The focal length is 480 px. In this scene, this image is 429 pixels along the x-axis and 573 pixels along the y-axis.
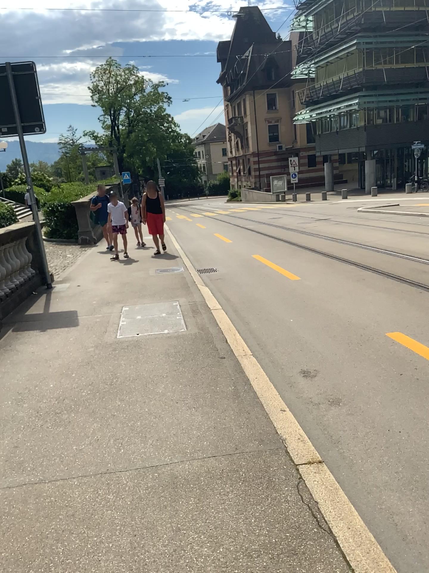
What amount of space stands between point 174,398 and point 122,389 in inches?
18.2

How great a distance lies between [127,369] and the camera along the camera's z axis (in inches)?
159

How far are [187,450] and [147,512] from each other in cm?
53

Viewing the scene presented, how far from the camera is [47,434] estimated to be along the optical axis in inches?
118

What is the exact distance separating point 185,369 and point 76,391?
34.3 inches

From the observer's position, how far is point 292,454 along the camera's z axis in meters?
2.56

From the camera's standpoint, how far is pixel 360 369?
12.7 ft

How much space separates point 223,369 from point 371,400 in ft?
3.77

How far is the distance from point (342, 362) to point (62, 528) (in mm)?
2611

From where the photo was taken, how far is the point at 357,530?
2006 millimetres

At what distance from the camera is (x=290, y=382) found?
12.3 ft

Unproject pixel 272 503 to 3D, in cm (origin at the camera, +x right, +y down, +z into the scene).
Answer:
(27, 102, 219)

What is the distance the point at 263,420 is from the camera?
2959 millimetres

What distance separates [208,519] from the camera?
6.93ft

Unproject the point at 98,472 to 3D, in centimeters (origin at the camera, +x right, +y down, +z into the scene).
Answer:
(-61, 102, 254)

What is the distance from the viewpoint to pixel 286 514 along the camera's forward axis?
211cm

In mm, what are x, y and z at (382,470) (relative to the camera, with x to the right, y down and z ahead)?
(880, 989, 2492)
